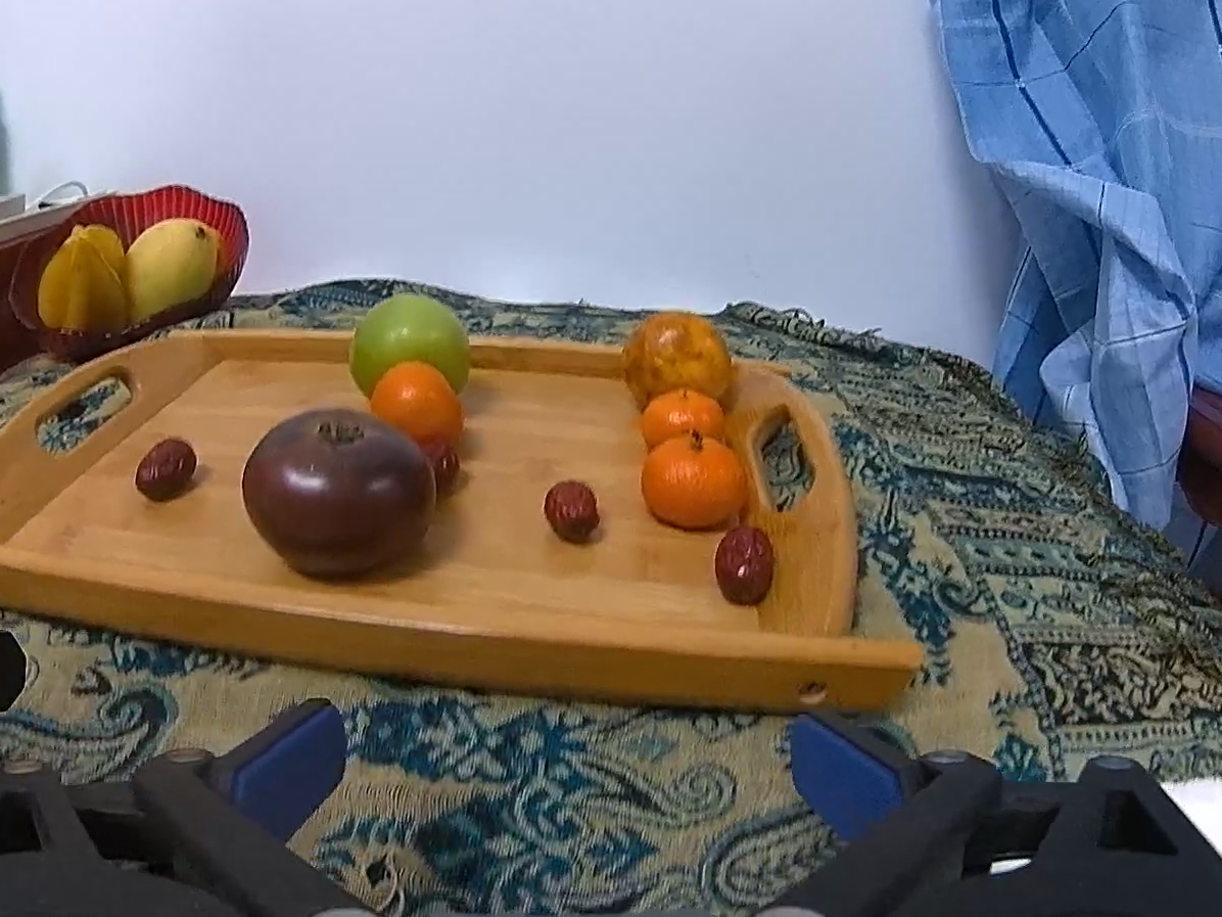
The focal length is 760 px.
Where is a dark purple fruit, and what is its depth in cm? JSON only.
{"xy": [337, 490], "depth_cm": 23.4}
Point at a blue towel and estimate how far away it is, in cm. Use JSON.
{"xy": [1127, 42], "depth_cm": 43.5}
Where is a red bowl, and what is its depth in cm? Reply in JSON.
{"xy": [128, 213], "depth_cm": 61.1}
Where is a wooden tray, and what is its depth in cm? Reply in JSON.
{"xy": [639, 572], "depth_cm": 26.7}
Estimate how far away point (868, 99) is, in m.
0.64
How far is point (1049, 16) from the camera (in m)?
0.52
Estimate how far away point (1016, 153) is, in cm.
56.0
